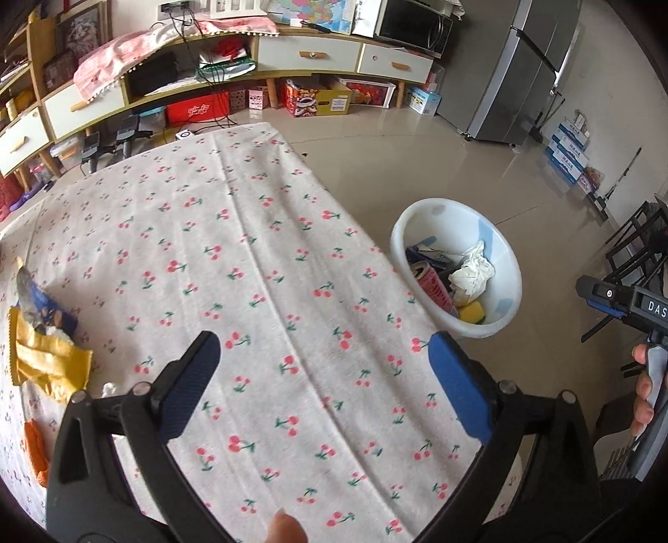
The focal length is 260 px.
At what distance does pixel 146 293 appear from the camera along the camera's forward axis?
6.93 inches

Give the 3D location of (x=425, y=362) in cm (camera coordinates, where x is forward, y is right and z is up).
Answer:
(18.4, 8.2, -8.0)

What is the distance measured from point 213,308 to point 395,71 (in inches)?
54.87

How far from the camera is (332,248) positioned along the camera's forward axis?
0.23m

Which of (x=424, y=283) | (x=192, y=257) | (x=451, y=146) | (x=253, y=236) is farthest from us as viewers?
(x=451, y=146)

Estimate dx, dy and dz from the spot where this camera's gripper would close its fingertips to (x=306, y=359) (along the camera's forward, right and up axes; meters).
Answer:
(0.040, -0.012, -0.033)

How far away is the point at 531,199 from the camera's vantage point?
1.04 m

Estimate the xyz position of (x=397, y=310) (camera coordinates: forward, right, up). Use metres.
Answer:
(0.208, 0.063, -0.041)

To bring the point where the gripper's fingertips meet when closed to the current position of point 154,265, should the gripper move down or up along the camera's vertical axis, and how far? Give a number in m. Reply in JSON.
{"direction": "up", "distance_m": 0.033}

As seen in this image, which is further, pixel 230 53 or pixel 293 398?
pixel 230 53

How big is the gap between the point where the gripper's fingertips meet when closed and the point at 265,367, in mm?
63

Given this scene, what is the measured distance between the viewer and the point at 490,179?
3.364 ft

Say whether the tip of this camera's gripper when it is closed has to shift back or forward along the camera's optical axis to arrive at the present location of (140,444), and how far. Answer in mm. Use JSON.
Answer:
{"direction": "back", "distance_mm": 90}

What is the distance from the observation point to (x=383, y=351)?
0.610 ft

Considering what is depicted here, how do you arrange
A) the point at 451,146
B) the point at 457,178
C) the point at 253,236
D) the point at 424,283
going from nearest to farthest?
the point at 253,236 → the point at 424,283 → the point at 457,178 → the point at 451,146

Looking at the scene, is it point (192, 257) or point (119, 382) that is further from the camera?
point (192, 257)

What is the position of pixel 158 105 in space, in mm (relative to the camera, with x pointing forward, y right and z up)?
(751, -684, 651)

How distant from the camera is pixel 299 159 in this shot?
1.003 feet

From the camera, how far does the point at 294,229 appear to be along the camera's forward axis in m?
0.23

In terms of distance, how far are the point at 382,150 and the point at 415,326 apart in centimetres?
91.2

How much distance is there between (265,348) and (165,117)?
1.12m

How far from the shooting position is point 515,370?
50.6 cm

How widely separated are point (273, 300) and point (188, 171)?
7.57 inches

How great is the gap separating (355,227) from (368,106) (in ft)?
4.20

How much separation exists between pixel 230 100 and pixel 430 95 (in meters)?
1.13

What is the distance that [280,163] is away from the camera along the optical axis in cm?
29.6
